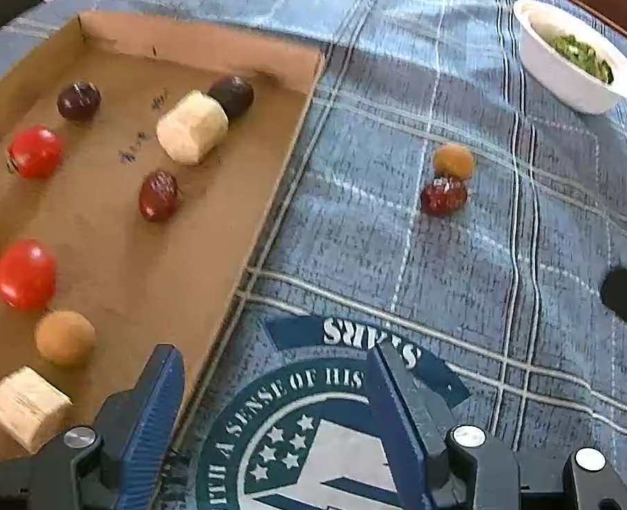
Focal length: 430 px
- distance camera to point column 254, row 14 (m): 0.343
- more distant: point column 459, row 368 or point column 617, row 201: point column 617, row 201
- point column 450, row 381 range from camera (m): 0.200
